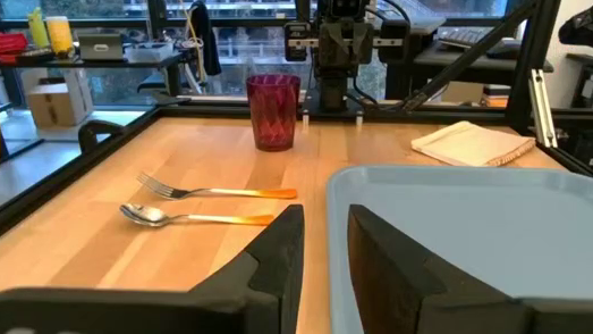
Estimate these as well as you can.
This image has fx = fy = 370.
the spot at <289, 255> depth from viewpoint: 2.9 inches
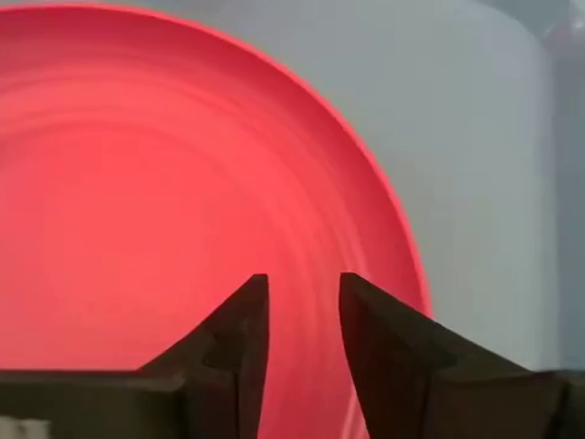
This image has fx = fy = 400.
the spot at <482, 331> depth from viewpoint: 6.6 inches
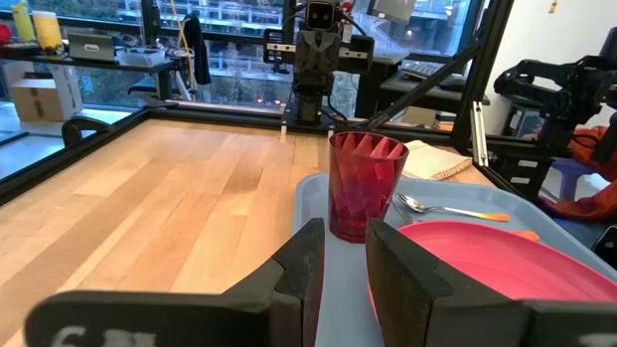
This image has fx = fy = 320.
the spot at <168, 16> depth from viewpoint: 125.4 inches
